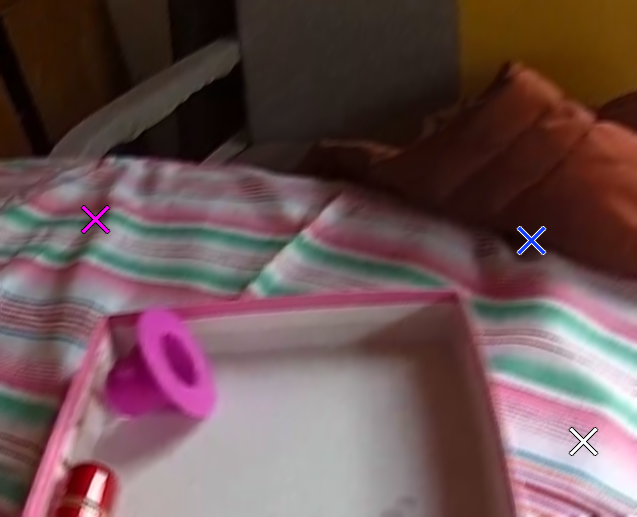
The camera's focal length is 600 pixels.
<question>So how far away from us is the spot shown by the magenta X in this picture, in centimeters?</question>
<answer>Maybe 46.4 cm.</answer>
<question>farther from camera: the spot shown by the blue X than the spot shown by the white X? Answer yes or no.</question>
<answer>Yes</answer>
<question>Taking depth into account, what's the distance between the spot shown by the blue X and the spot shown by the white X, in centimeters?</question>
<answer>The distance is about 16.2 cm.</answer>
